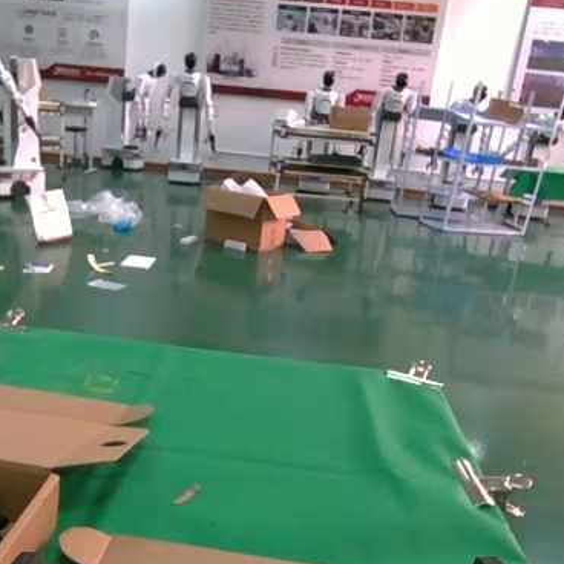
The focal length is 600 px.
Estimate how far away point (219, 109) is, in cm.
666.9
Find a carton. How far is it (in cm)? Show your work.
Pixel: (252, 218)
Edges: (205, 214), (286, 224)
Size in the image = √((286 - 205)² + (224 - 214)²) = 82 px
True size ≈ 64.4 cm
Distance from the camera = focal length · true size / size in the image = 600 · 64.4 / 82 = 471.2 cm
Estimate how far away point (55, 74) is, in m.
6.672
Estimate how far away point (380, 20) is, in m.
6.202
